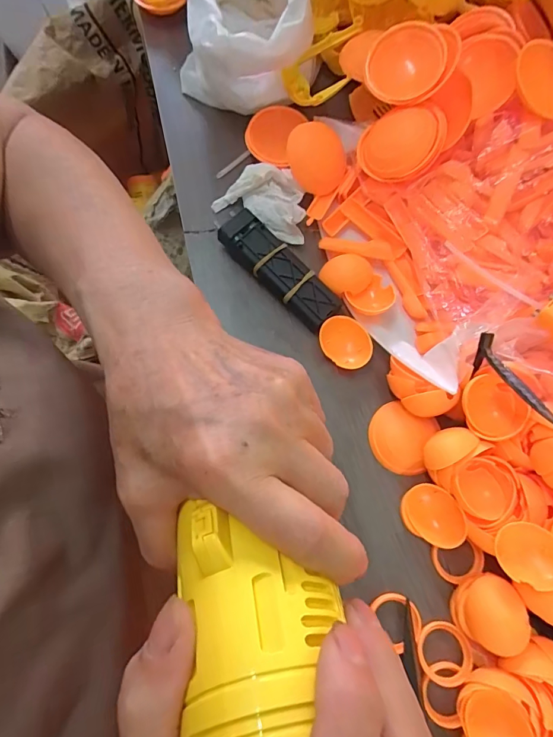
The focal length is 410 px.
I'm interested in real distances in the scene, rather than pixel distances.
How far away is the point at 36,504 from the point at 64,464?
17mm

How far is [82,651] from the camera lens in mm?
163

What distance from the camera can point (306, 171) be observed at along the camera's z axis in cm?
34.9

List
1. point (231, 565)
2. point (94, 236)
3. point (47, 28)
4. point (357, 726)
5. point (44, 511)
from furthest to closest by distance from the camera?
point (47, 28) → point (94, 236) → point (44, 511) → point (231, 565) → point (357, 726)

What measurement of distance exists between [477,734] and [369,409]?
20.4 centimetres

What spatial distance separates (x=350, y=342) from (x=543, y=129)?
19.8 centimetres

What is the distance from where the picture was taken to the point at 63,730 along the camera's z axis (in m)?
0.15

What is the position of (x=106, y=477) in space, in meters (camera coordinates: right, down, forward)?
(-0.075, 0.048, 0.182)

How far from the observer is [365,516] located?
0.996 ft

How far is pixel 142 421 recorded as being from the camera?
0.15 m

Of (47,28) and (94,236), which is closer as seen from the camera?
(94,236)

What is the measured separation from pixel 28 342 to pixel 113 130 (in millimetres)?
640

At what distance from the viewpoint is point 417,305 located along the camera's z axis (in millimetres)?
331

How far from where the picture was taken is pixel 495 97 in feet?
0.99

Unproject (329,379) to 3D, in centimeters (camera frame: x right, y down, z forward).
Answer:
(4.2, 0.9, 32.3)

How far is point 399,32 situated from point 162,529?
364mm

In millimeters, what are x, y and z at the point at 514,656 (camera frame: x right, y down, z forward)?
(147, 178, 256)

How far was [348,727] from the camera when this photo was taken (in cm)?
9.9

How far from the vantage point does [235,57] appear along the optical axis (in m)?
0.30

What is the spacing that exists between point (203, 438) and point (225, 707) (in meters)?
0.07

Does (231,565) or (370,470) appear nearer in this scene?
(231,565)

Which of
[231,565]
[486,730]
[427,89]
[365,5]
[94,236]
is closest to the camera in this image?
[231,565]

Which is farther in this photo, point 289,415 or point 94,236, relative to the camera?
point 94,236
